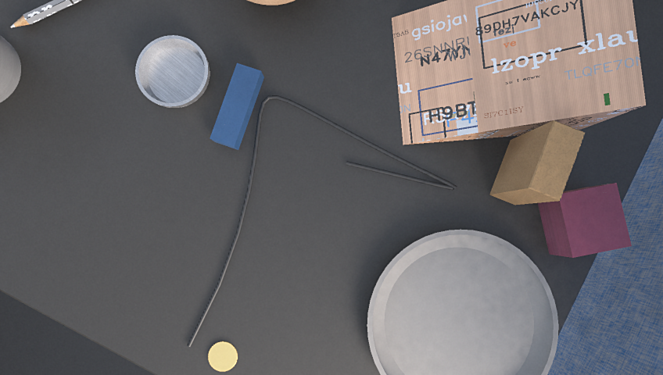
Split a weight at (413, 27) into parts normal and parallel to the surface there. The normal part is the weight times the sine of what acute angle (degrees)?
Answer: 59 degrees
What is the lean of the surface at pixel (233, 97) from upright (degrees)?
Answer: 90 degrees
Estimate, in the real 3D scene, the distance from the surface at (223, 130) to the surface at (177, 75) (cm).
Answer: 6.7 cm
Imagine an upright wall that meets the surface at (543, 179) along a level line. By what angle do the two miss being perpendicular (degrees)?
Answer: 0 degrees
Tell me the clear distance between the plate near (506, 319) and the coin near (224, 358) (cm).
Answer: 10.7 cm
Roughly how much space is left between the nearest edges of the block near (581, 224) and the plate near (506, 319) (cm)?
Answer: 1.9 cm
